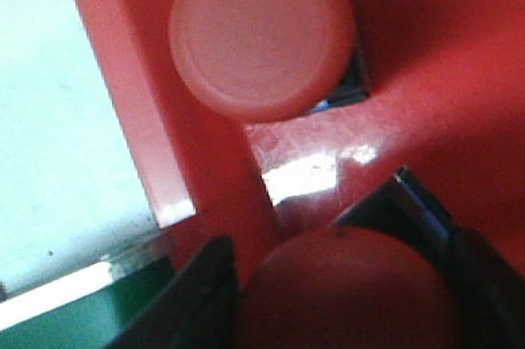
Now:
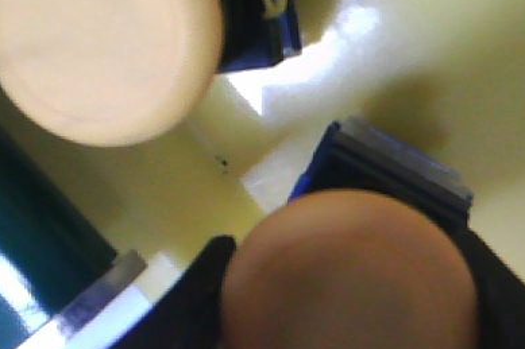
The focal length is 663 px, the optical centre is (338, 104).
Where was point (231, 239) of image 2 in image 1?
on the gripper
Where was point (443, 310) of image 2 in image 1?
moved
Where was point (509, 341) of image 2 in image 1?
on the gripper
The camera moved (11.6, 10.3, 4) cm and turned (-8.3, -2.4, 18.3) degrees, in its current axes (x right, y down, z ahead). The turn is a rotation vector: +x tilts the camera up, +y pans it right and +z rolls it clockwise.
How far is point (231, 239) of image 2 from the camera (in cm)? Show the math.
In image 1: it moves with the camera, so can't triangulate
Depth by eye ≈ 11.2 cm
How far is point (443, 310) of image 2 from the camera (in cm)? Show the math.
In image 1: it moved, so can't triangulate
Depth by eye ≈ 9.0 cm
